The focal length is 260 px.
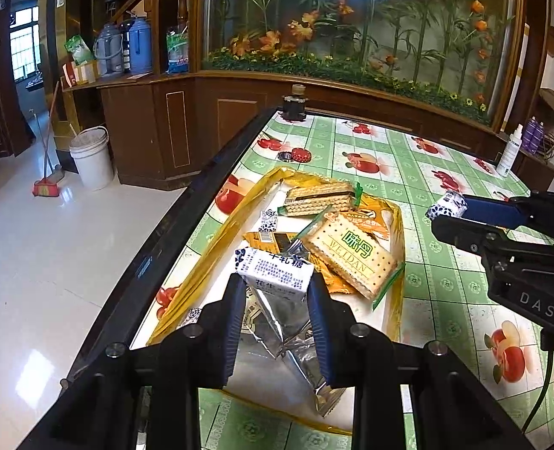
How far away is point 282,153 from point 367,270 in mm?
322

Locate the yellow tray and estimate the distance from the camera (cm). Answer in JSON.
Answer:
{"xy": [395, 309], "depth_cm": 22.8}

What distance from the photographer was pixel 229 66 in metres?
1.22

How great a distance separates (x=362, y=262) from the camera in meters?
0.24

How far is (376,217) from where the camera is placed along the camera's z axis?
0.31 metres

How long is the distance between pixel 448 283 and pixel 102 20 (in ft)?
7.74

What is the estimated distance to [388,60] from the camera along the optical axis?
1094 millimetres

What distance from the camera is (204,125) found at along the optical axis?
1.43m

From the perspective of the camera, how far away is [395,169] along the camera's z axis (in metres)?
0.49

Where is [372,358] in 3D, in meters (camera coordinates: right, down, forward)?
(0.027, 0.038, 0.065)

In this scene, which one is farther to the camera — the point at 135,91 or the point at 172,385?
the point at 135,91

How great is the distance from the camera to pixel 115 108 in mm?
1239

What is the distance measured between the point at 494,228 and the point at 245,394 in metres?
0.21

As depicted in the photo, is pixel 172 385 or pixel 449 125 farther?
pixel 449 125

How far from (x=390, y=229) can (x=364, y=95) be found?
43.47 inches

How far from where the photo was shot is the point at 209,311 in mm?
93

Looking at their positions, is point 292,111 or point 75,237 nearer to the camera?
point 292,111

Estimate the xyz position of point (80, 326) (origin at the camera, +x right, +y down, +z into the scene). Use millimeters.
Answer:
(-863, 463, 859)
